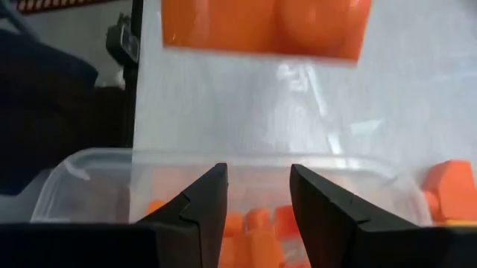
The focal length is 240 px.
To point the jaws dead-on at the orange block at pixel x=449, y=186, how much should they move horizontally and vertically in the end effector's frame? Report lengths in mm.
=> 216 mm right, 87 mm down
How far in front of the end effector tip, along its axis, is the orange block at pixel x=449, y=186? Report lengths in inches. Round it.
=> Approximately 5 in
